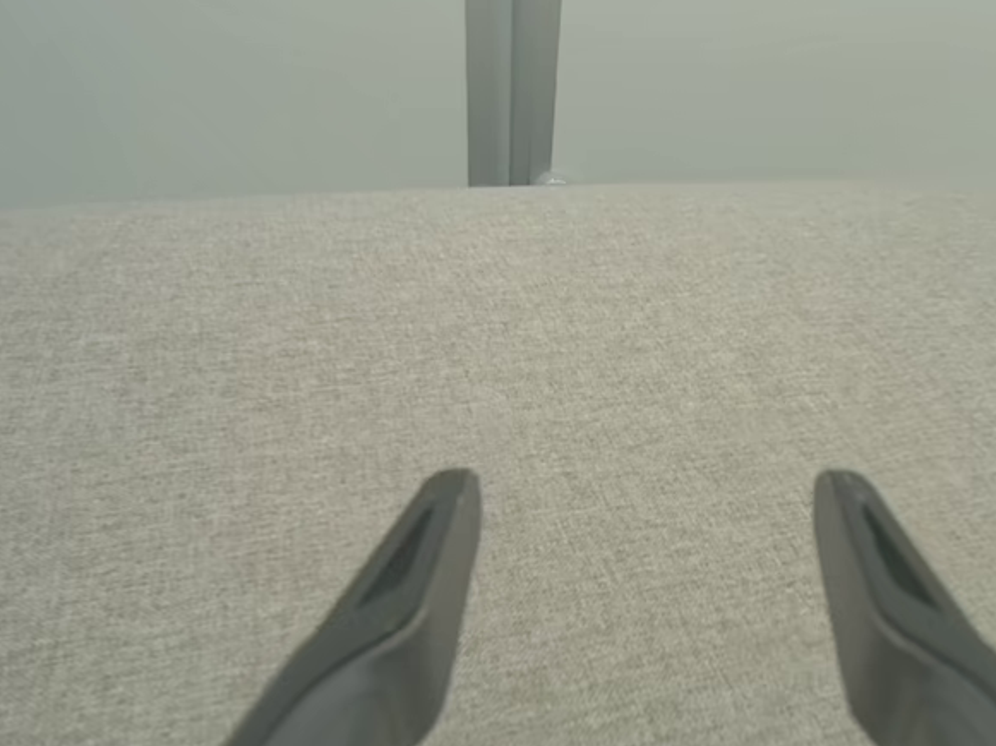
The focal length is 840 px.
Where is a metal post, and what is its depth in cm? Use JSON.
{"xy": [515, 18], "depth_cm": 59.4}
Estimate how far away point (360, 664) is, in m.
0.076
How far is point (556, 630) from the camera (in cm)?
16.4
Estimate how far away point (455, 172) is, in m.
0.639
